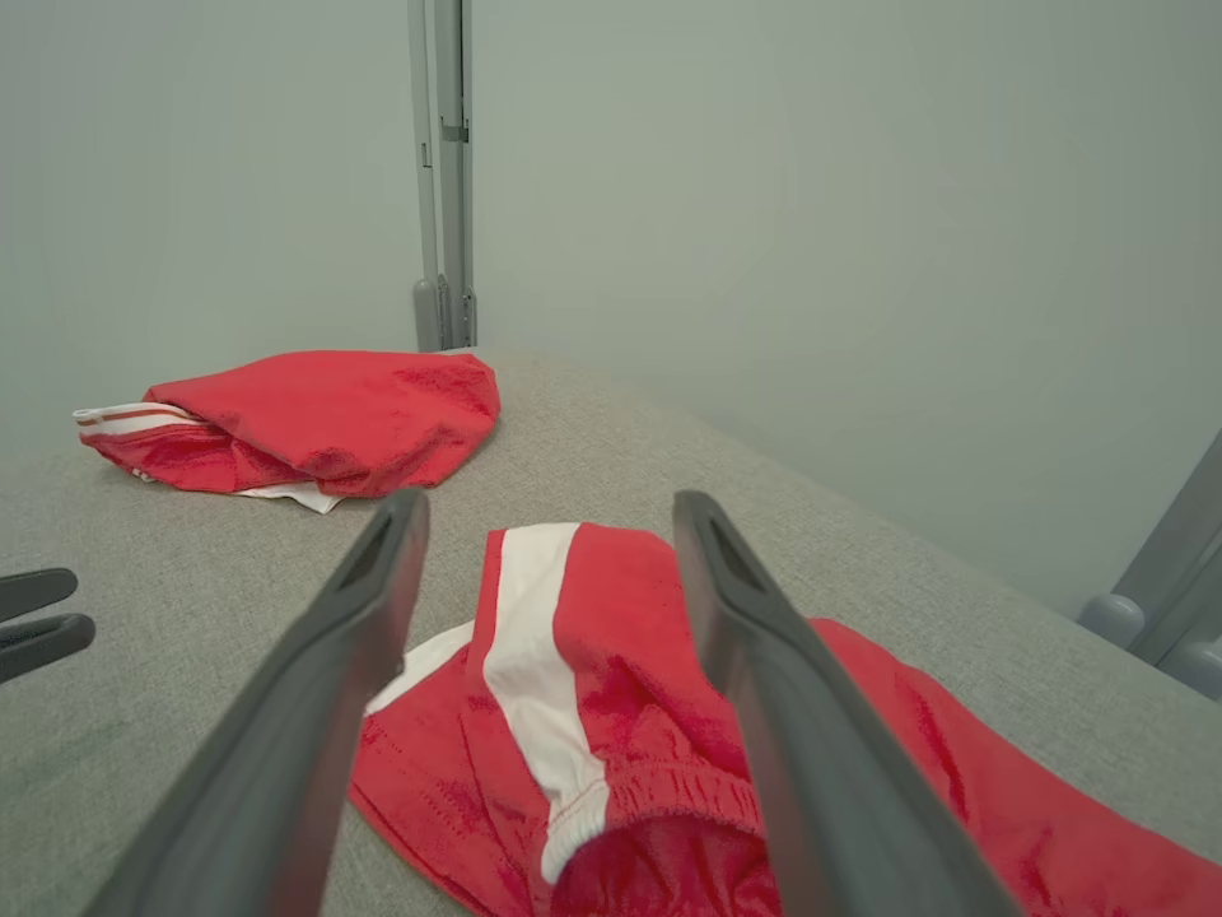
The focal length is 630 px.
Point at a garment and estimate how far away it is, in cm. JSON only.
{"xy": [317, 428], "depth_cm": 34.5}
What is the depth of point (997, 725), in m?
0.240
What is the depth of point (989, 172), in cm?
48.6
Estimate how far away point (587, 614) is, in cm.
21.2
